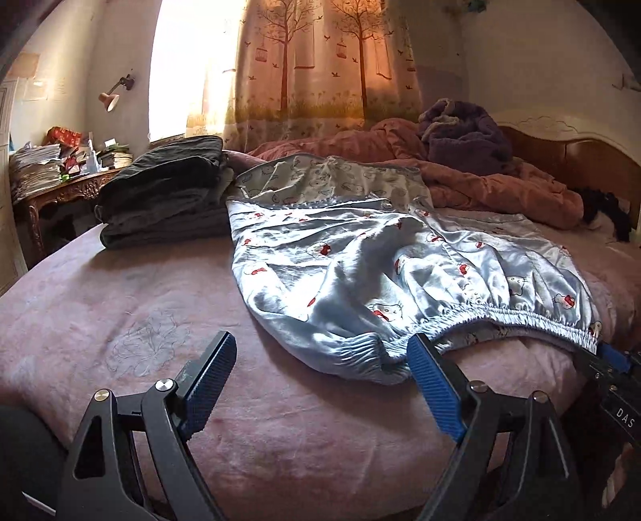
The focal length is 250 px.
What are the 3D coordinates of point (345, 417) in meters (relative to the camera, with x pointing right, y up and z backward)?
(0.014, -0.080, -0.113)

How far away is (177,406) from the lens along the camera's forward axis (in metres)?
0.060

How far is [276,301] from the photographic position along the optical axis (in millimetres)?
165

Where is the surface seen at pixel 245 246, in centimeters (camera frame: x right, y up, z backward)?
(-8.4, 2.3, -27.2)

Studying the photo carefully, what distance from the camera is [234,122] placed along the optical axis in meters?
1.183

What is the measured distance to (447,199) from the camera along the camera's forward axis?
0.559 meters

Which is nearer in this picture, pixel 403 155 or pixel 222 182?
pixel 222 182

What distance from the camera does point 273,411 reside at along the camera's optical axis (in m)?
0.115

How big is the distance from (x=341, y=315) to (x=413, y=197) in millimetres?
474

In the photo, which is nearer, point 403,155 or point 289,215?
point 289,215

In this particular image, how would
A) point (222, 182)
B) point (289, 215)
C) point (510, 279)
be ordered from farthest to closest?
point (222, 182)
point (289, 215)
point (510, 279)

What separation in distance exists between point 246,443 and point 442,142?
928 mm

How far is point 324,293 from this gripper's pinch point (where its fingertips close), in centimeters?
4.2

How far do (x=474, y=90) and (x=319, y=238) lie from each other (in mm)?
1971

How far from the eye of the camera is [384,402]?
0.390ft

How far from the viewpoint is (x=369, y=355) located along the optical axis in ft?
0.401

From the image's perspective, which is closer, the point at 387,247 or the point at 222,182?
the point at 387,247

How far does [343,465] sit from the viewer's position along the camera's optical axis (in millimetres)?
90

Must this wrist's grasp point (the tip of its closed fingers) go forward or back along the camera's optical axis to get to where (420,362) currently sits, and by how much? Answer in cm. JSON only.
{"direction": "back", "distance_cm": 3.7}

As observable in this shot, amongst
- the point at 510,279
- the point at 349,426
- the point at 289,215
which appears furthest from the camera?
the point at 289,215

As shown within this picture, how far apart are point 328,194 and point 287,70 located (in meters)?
1.228

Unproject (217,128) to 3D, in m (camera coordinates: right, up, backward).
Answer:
(-0.589, 0.804, -1.174)

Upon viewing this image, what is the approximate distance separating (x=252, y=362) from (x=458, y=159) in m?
0.870

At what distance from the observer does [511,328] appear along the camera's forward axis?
14.5cm

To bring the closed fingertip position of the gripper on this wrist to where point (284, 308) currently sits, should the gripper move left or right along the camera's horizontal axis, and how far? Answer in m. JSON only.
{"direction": "left", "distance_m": 0.022}

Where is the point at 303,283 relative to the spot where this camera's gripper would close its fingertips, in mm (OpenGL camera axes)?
(-12, 22, -69)

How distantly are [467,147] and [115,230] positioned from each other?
0.994 meters
